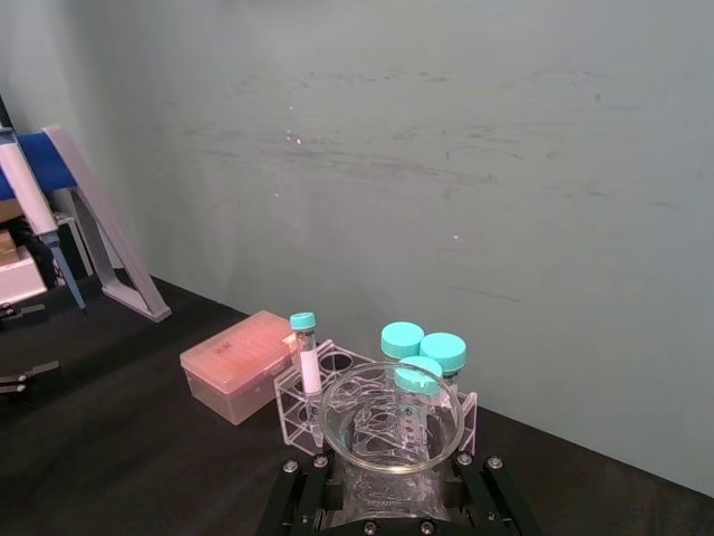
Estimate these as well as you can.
Would you say pixel (320,163) or pixel (696,441) is farther from the camera?
pixel (320,163)
which one closer to camera, pixel (76,60) or pixel (327,213)?
pixel (327,213)
Now find how far pixel (272,443) is from pixel (320,163). (Unit: cm) Roughly is fine.
54 cm
how far apart pixel (534,51) and pixel (162,61)
(Unit: cm) Roughly is fine.
82 cm
Pixel (534,51) vs pixel (162,61): is the first one farther from the camera?
no
please estimate depth for pixel (272,443)
(Unit: cm) Roughly is fine.
41 cm
